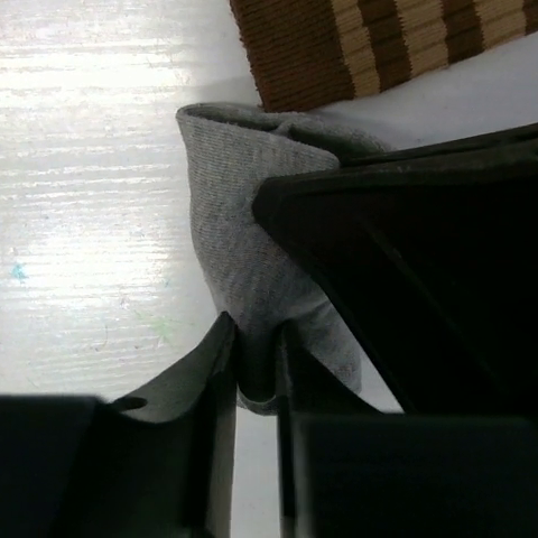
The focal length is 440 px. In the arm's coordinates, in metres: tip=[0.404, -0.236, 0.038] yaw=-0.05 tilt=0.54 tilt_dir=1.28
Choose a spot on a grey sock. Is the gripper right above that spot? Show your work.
Grey sock: at (239, 146)
Where the gripper would land: (261, 323)
Gap right in the picture ≈ -0.006 m
Gap up in the picture ≈ 0.059 m
Picture right, in the arm's axes = (cos(yaw), sin(yaw)) = (cos(-0.05), sin(-0.05)) = (0.999, -0.050)
Picture up, in the arm's axes = (-sin(yaw), cos(yaw)) = (0.050, 0.999)
Move = gap right × picture right + gap up × picture up = -0.006 × (0.999, -0.050) + 0.059 × (0.050, 0.999) = (-0.003, 0.059) m
Goal = tip + move = (0.404, -0.236) + (-0.003, 0.059) = (0.401, -0.177) m
Length of the move = √((-0.003)² + 0.059²) = 0.059 m
Lined up (within 0.02 m)? 0.059 ≥ 0.02, so no
